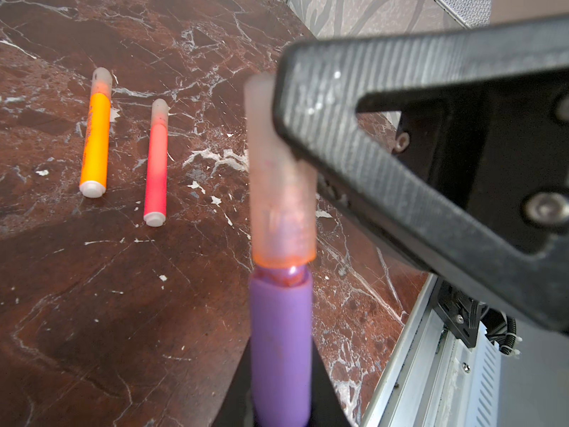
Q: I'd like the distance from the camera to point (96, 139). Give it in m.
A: 0.193 metres, roughly.
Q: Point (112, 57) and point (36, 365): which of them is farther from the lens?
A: Looks like point (112, 57).
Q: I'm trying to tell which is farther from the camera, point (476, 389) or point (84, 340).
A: The farther one is point (476, 389).
